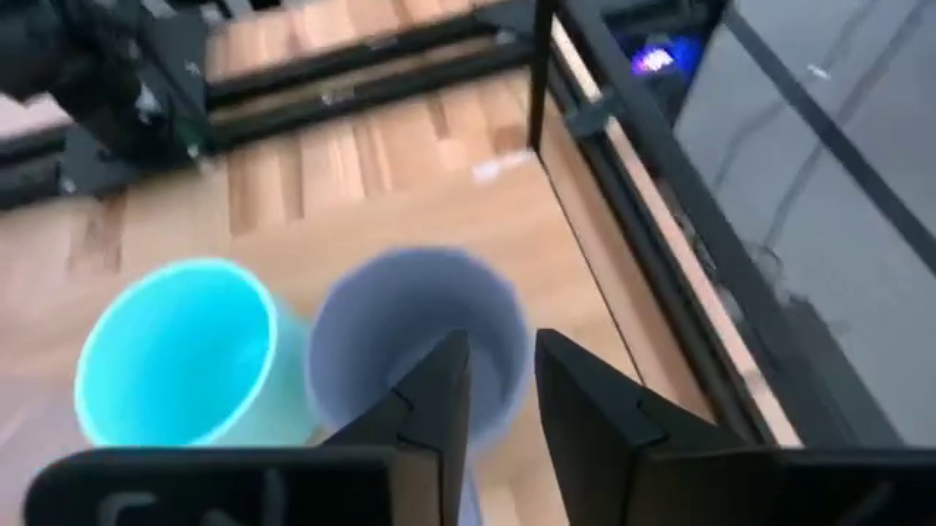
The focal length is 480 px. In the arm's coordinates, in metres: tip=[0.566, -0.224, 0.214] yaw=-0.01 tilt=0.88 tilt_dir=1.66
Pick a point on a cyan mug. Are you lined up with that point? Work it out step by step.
Cyan mug: at (190, 374)
Going straight down, the gripper lands at: (519, 453)
Offset right in the picture ~ -0.162 m
Offset up in the picture ~ 0.031 m
Picture right, in the arm's axes = (cos(yaw), sin(yaw)) = (cos(-0.01), sin(-0.01)) = (1.000, -0.010)
Picture up, in the arm's axes = (-sin(yaw), cos(yaw)) = (0.010, 1.000)
Move = offset right * picture right + offset up * picture up = -0.162 * (1.000, -0.010) + 0.031 * (0.010, 1.000) = (-0.162, 0.033) m
Target = tip + move = (0.566, -0.224) + (-0.162, 0.033) = (0.404, -0.191) m
Length of the move = sqrt((-0.162)**2 + 0.033**2) = 0.165 m
Lined up (within 0.02 m)? 0.165 >= 0.02, so no
